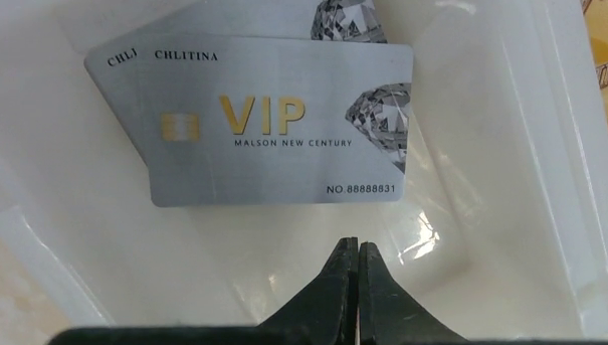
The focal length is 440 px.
nearer to lens (the point at 317,251 / the point at 536,24): the point at 536,24
the point at 29,289 observed depth: 18 cm
the point at 55,152 or the point at 369,288 nearer camera: the point at 369,288
more remote of the point at 554,130 and the point at 489,336: the point at 489,336
